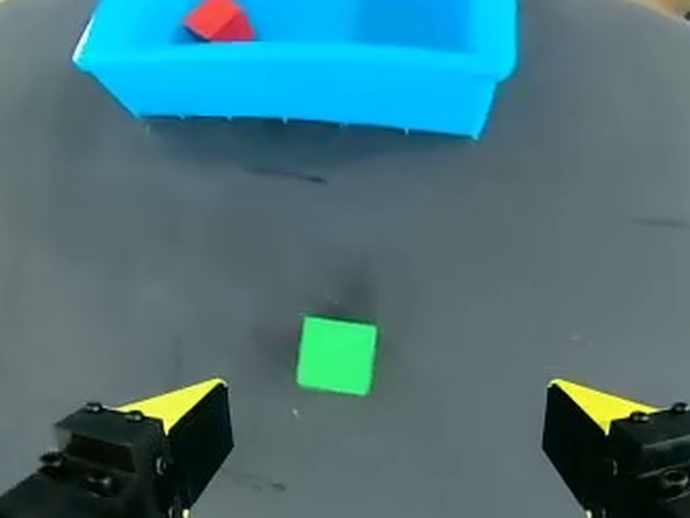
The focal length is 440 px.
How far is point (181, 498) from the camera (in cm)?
6.7
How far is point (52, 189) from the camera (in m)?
0.221
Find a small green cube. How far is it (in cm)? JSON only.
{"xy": [336, 351], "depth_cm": 17.3}
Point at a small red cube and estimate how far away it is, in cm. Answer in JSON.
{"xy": [216, 21], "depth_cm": 21.9}
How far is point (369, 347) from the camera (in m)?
0.174
